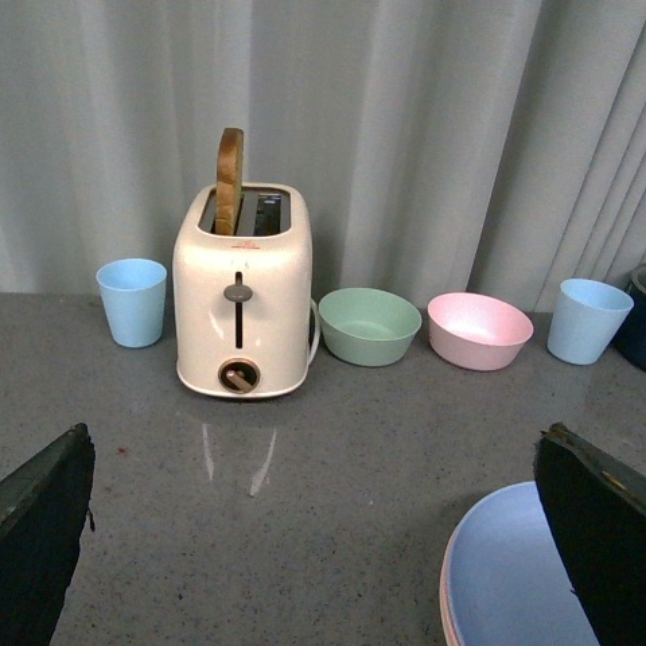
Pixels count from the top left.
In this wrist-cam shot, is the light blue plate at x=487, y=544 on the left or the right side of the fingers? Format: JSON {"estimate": "right"}
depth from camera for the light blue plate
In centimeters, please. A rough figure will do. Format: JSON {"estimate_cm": 39}
